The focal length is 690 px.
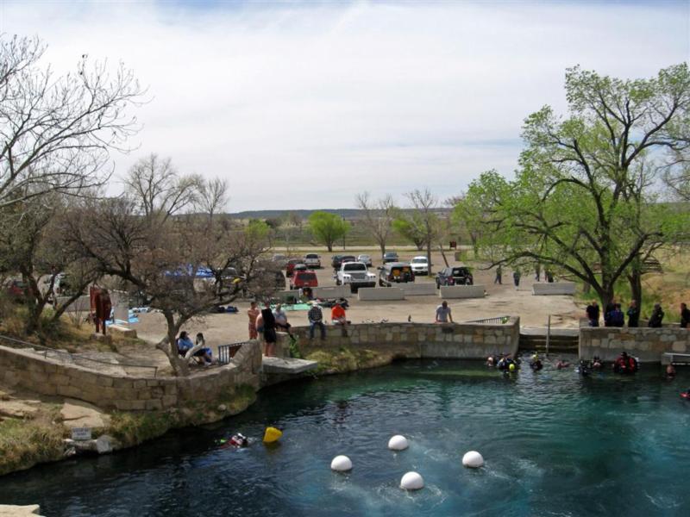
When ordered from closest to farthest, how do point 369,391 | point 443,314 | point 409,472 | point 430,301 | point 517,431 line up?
point 409,472, point 517,431, point 369,391, point 443,314, point 430,301

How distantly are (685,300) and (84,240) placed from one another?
2737 cm

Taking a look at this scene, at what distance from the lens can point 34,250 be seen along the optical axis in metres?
23.0

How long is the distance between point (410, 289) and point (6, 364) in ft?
81.3

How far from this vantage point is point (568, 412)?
19.3 meters

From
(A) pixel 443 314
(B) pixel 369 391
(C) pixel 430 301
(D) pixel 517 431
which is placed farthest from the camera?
(C) pixel 430 301

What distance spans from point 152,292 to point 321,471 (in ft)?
21.9

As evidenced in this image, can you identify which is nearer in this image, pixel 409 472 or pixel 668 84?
pixel 409 472

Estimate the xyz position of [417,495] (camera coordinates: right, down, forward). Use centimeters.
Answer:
(145, 471, 1377)

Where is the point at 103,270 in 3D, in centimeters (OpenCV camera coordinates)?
(-656, 34, 1877)

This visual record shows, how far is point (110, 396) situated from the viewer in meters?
17.4

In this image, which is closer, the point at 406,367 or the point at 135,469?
the point at 135,469

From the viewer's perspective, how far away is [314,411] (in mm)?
19641

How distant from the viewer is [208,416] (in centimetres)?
1833

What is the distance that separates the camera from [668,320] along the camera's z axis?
29734 millimetres

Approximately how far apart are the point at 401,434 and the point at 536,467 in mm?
3540

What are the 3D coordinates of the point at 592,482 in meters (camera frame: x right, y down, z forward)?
(5.19, 4.71, 14.50)

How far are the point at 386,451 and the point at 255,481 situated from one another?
3323mm

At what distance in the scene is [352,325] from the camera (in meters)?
25.5

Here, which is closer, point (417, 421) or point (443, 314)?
point (417, 421)

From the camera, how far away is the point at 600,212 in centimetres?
2725

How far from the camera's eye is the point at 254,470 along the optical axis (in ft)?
49.9

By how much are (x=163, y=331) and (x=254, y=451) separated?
12657 millimetres
